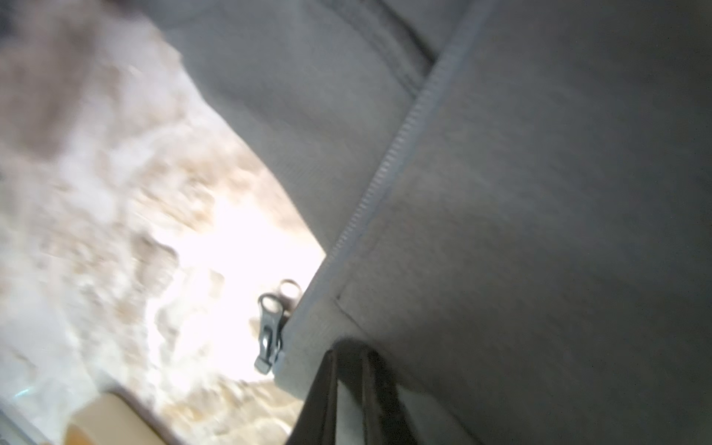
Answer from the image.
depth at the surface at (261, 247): 10.8 centimeters
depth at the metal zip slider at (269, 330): 11.0 centimeters
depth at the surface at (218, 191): 11.1 centimeters
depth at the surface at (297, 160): 9.2 centimeters
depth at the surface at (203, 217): 11.6 centimeters
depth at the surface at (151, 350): 14.0 centimeters
